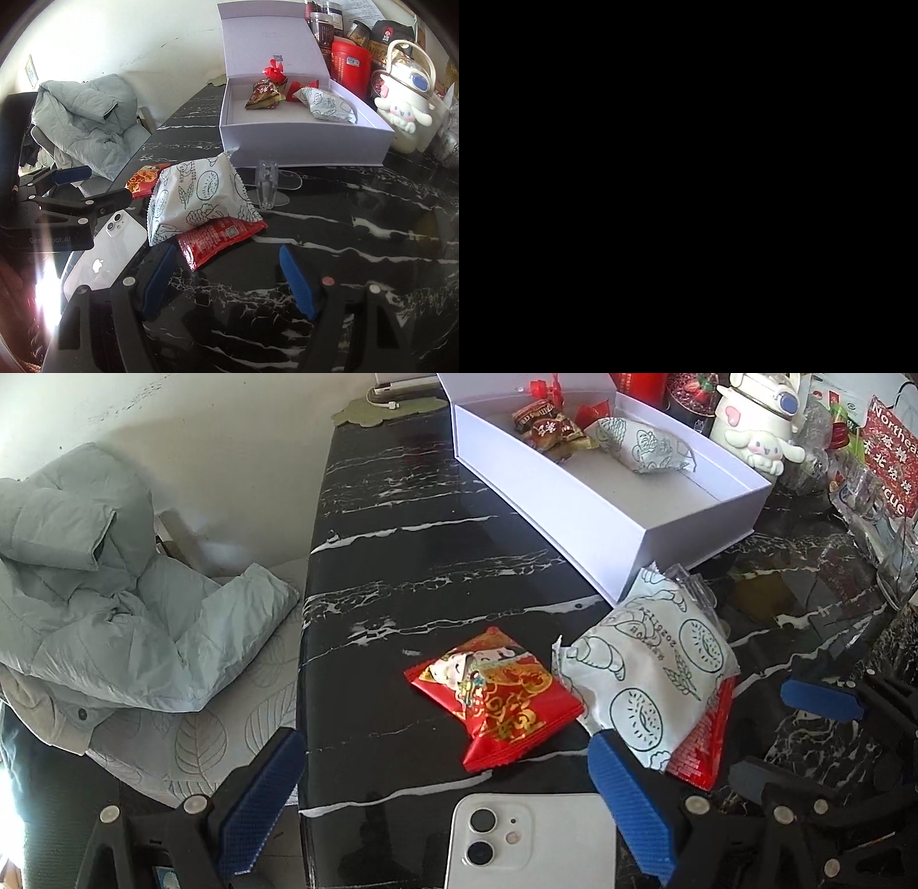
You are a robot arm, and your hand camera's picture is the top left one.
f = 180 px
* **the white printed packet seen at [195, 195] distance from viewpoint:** 14.2 centimeters
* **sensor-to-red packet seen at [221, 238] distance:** 14.9 centimeters
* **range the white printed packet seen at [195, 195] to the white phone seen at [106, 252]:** 12.4 centimeters
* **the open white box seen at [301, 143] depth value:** 17.1 centimeters
